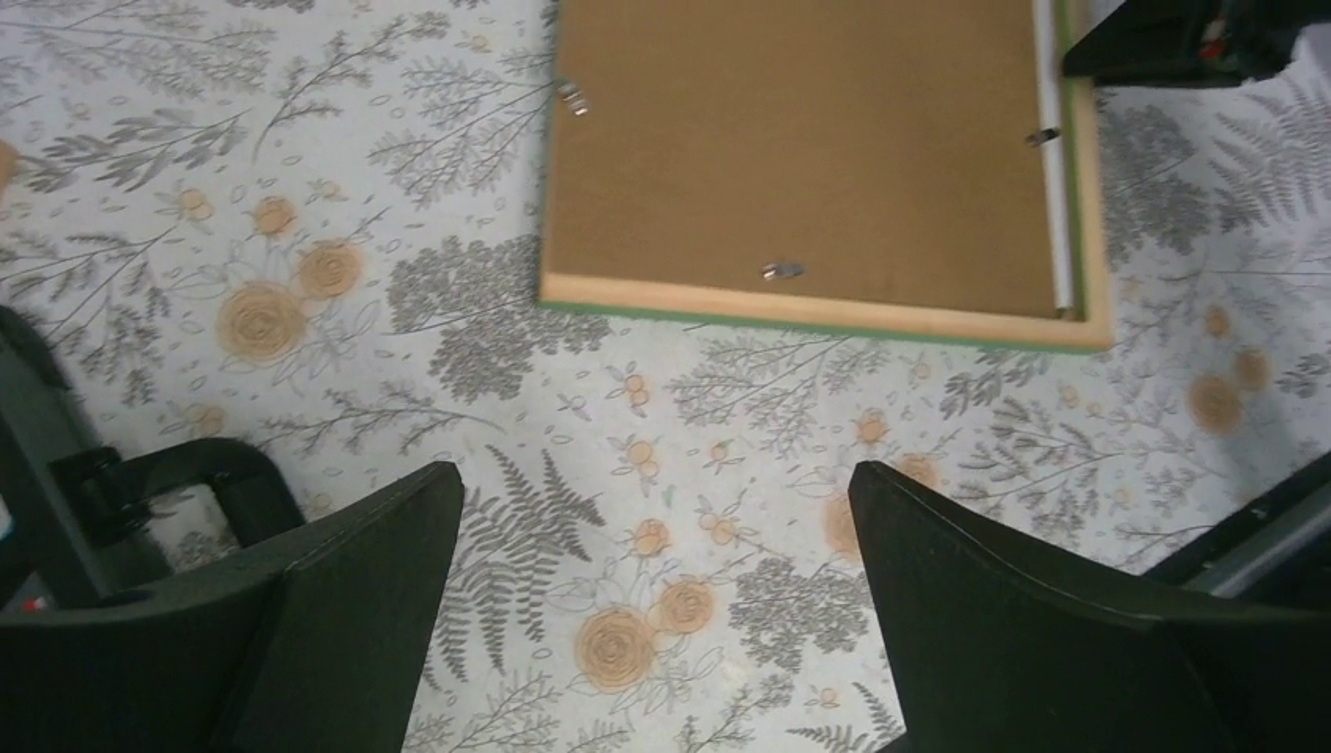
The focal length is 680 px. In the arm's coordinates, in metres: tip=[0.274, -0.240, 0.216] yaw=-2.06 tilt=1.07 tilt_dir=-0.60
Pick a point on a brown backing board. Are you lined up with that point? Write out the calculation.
Brown backing board: pixel (801, 132)
Spot straight below the gripper: (584, 492)
Offset right in the image ≈ 0.116 m
Offset up in the image ≈ 0.203 m
Image right, in the arm's axes = (cos(yaw), sin(yaw)) = (cos(-2.06), sin(-2.06)) = (-0.470, -0.883)
Image up, in the arm's axes = (-sin(yaw), cos(yaw)) = (0.883, -0.470)
Move = offset right × image right + offset up × image up = 0.116 × (-0.470, -0.883) + 0.203 × (0.883, -0.470) = (0.125, -0.198) m
Goal = tip + move = (0.274, -0.240) + (0.125, -0.198) = (0.399, -0.438) m
Distance to move = √(0.125² + (-0.198)²) = 0.234 m
Lined up (within 0.02 m)? 0.234 ≥ 0.02, so no
